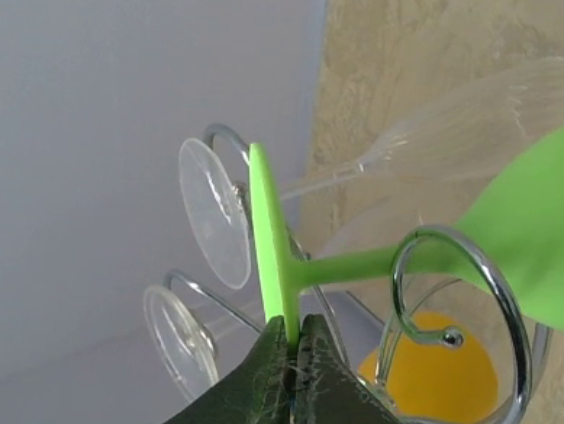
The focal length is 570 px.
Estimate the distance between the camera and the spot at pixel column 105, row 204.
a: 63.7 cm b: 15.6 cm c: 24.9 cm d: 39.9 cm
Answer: a
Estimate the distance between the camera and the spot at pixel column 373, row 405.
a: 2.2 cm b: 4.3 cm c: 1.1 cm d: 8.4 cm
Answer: d
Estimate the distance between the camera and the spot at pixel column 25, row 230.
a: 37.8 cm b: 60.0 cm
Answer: b
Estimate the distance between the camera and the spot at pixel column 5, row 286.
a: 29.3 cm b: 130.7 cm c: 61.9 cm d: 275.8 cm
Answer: c
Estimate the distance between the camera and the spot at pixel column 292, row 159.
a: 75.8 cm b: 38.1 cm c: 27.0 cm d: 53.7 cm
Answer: a
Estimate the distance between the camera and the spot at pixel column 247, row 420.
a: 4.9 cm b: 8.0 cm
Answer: b
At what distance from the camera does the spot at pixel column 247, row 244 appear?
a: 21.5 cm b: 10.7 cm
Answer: a
